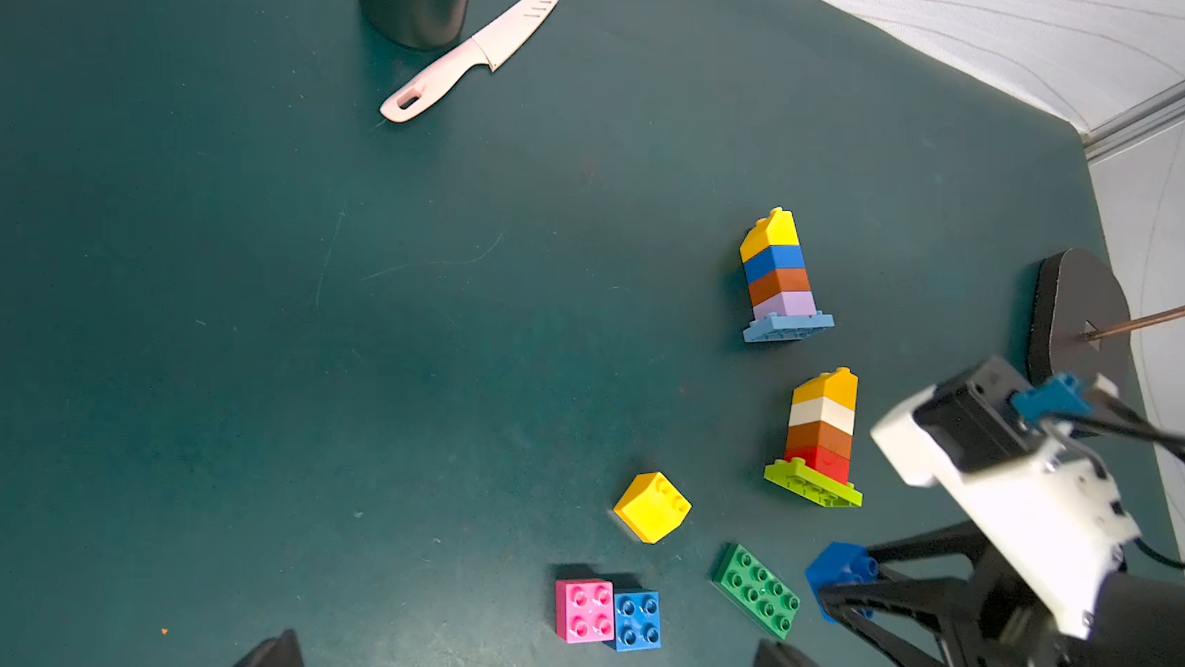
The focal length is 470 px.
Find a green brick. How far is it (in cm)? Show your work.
Position in the image: (744, 579)
Endpoints: (721, 560), (791, 621)
Apparent size = √((791 − 721)² + (621 − 560)²) = 93 px
Real size ≈ 7.0 cm
Depth = focal length × real size / apparent size = 470 × 7.0 / 93 = 35.4 cm
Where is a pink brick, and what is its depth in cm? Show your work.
Position in the image: (585, 599)
Endpoints: (556, 612), (613, 610)
Apparent size = √((613 − 556)² + (612 − 610)²) = 57 px
Real size ≈ 3.6 cm
Depth = focal length × real size / apparent size = 470 × 3.6 / 57 = 29.7 cm
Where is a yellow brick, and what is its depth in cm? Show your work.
Position in the image: (650, 508)
Endpoints: (630, 485), (674, 529)
Apparent size = √((674 − 630)² + (529 − 485)²) = 62 px
Real size ≈ 3.9 cm
Depth = focal length × real size / apparent size = 470 × 3.9 / 62 = 29.6 cm
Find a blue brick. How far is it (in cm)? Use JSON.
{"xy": [636, 605], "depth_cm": 30.6}
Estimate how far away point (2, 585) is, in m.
0.230
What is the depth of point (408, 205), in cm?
32.7
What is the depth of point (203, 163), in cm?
29.4
